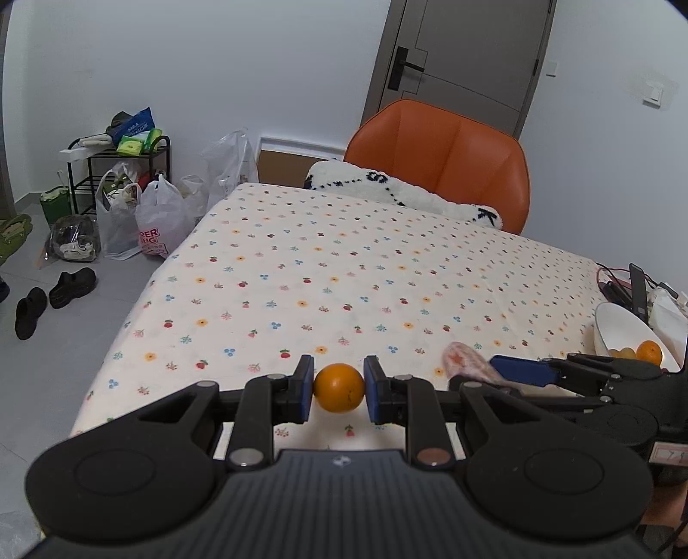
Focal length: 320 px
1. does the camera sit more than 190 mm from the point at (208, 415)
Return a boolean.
false
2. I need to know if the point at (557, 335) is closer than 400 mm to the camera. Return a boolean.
true
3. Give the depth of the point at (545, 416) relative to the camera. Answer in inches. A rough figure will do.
3 in
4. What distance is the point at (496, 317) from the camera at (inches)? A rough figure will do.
12 in
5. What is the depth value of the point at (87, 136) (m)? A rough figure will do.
1.20 m
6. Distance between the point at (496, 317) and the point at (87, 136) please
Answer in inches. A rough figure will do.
79 in
